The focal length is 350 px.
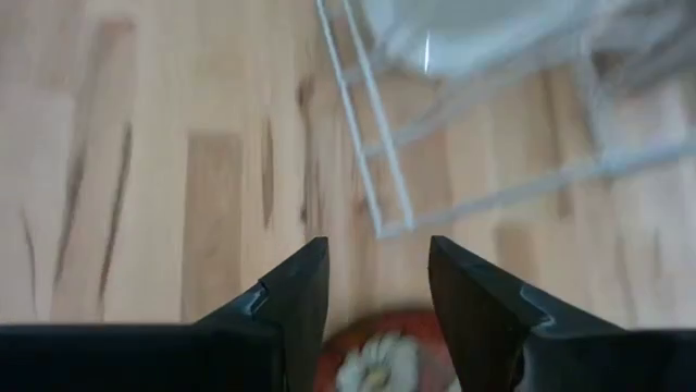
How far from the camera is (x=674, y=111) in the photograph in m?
0.38

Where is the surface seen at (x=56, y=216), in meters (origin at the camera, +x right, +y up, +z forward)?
(-0.222, -0.015, 0.266)

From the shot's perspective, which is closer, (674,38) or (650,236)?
(674,38)

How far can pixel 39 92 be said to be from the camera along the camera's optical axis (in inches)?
11.12

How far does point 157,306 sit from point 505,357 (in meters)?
0.27

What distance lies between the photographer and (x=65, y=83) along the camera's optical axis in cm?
28.7

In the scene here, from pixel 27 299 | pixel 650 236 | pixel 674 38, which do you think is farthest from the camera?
pixel 650 236

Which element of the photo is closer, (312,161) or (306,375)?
(306,375)

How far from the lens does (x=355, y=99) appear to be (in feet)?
1.06

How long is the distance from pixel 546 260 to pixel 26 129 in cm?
45.2

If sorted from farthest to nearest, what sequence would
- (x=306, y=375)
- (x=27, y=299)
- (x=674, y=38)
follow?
(x=674, y=38) > (x=27, y=299) > (x=306, y=375)

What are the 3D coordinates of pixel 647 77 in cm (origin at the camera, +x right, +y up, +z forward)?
(29.6, 11.7, 34.4)

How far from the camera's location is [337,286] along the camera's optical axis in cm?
28.7

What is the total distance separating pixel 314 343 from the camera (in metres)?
0.08

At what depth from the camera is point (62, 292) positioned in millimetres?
256

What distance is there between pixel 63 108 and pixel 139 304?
17.1 centimetres

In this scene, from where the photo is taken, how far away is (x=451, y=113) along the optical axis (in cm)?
33.6

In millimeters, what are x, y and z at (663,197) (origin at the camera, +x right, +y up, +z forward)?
(322, -1, 354)

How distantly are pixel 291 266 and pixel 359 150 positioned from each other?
240 millimetres

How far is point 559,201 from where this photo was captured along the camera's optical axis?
334mm

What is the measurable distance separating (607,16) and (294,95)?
314 millimetres

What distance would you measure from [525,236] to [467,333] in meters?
0.27
